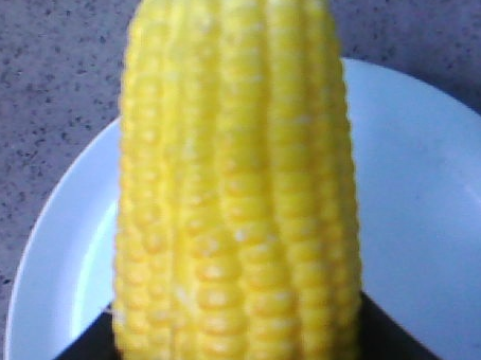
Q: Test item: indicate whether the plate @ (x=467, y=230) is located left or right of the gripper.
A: Right
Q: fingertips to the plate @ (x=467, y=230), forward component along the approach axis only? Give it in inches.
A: 2.0 inches
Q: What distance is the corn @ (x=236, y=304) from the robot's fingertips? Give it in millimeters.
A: 40 millimeters
